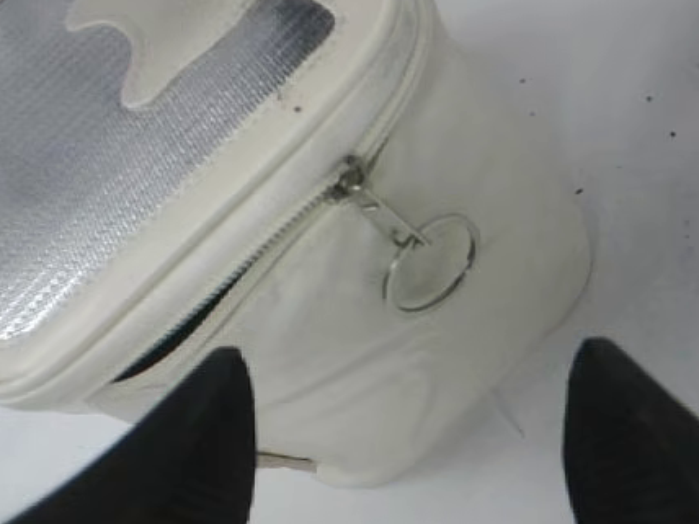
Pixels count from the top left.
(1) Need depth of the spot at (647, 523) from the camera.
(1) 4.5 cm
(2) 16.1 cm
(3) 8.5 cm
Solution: 3
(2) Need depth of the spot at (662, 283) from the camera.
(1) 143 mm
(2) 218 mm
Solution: 2
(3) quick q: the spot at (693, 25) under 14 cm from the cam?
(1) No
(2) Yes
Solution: 1
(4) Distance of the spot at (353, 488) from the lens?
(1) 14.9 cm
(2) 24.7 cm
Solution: 2
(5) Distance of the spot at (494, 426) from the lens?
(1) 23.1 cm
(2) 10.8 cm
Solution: 1
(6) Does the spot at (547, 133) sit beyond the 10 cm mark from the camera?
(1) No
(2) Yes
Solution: 2
